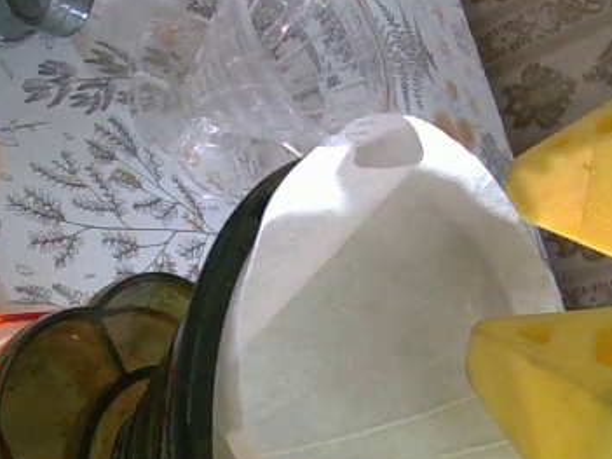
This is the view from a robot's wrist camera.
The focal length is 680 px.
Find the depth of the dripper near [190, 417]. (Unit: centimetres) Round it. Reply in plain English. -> It's roughly 9 centimeters from the lens.
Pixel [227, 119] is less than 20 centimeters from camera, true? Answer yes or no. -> no
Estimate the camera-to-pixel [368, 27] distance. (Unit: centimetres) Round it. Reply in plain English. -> Approximately 34 centimeters.
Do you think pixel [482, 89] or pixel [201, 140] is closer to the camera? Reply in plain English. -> Pixel [201, 140], it seems.
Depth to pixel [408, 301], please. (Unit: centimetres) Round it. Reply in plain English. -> That's 15 centimeters.
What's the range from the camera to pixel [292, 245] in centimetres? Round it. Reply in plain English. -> Somewhere near 12 centimeters.
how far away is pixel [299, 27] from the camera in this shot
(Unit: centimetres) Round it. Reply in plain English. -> Close to 33 centimeters.
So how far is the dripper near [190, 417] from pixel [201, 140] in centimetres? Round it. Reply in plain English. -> approx 26 centimeters
